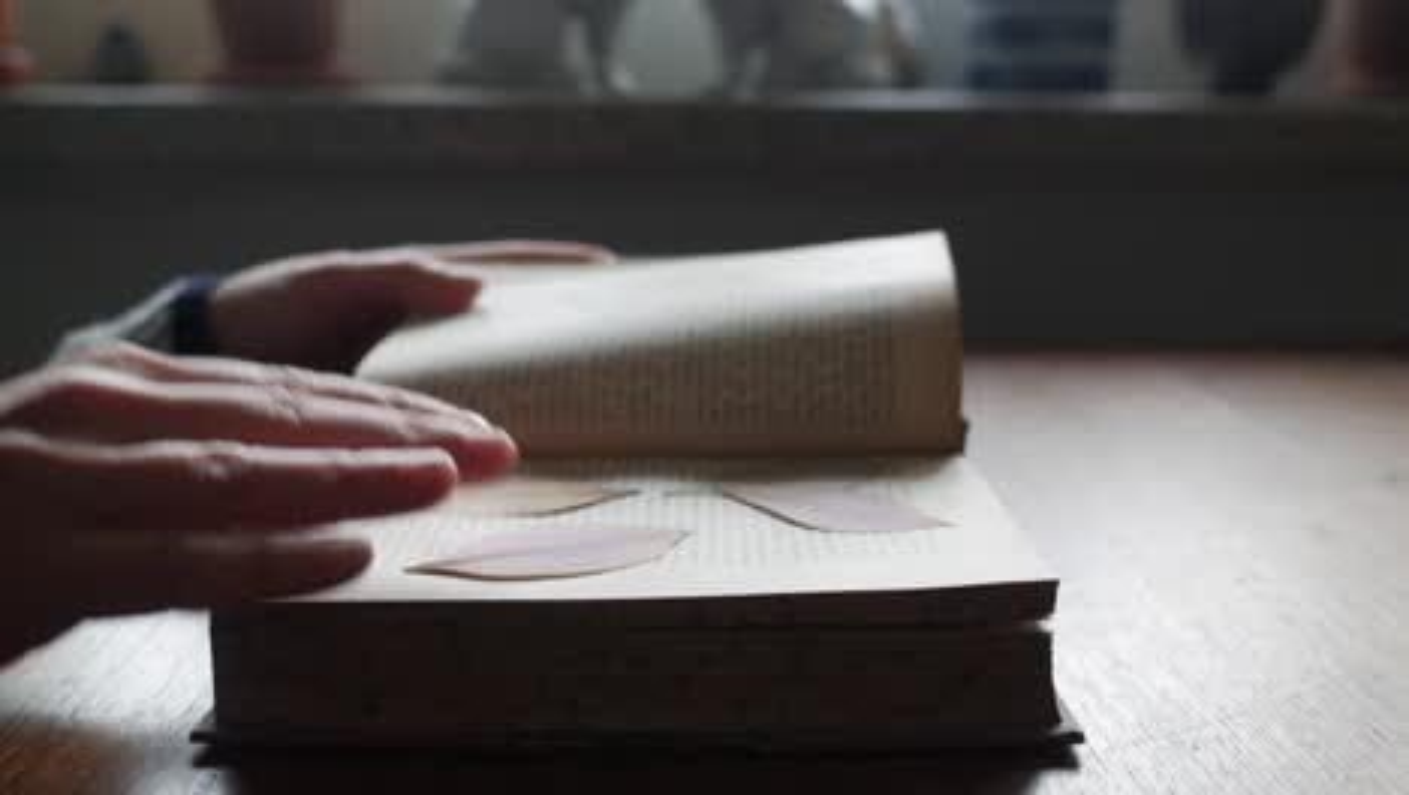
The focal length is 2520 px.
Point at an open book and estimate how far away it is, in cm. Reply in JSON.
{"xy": [736, 576], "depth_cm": 61.9}
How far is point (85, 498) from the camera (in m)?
0.61
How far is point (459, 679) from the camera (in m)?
0.61
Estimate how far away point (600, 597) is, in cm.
60.2
